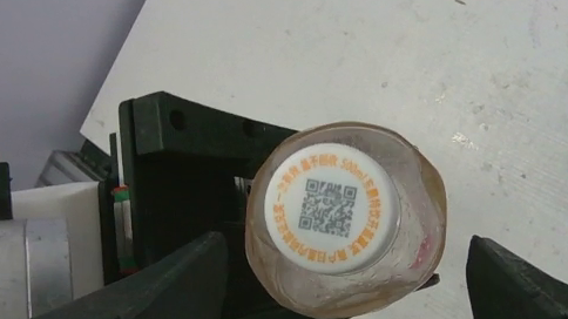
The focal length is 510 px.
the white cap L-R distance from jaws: 2 mm left
